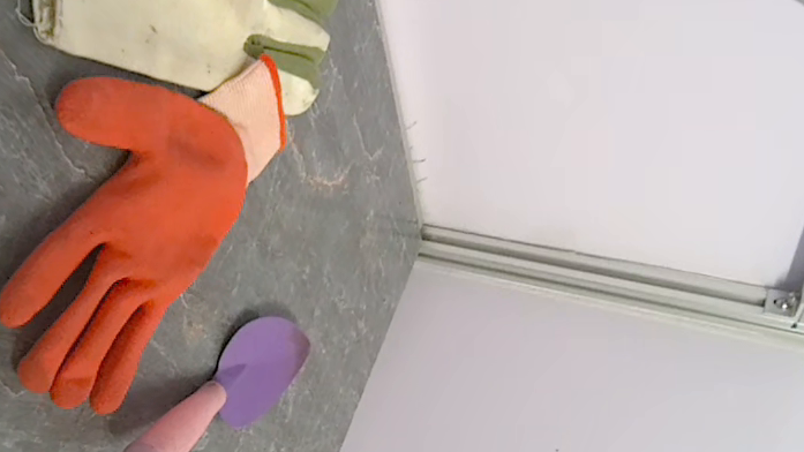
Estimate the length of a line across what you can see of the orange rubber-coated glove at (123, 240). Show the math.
Actual size ≈ 15.2 cm
Opposite edges: (74, 406), (169, 90)
Size in the image = √((169 − 74)² + (406 − 90)²) = 330 px
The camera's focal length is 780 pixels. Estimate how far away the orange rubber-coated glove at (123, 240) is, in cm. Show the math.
Depth = focal length × actual size ÷ size in the image = 780 × 15.2 ÷ 330 = 35.9 cm
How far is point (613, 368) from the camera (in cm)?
77.7
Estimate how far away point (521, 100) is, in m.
0.694
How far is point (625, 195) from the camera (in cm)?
74.2
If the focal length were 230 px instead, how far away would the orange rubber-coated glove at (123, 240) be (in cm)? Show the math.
Depth = focal length × actual size ÷ size in the image = 230 × 15.2 ÷ 330 = 10.6 cm
